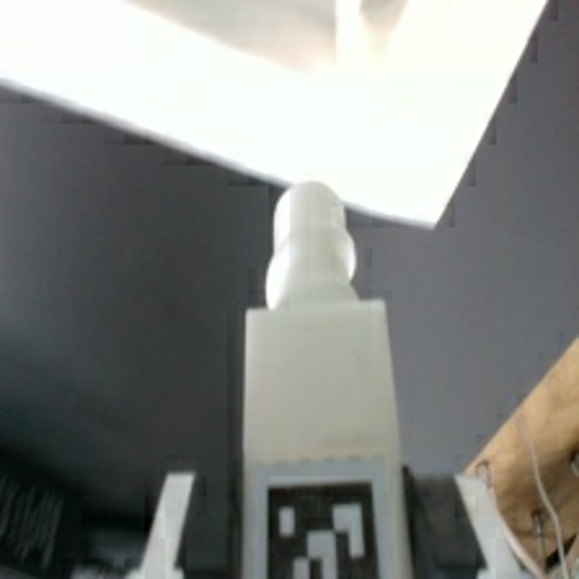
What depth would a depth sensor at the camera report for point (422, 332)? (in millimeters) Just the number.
266
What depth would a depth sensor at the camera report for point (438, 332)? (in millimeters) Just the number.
266
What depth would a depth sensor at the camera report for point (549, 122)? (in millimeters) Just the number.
192
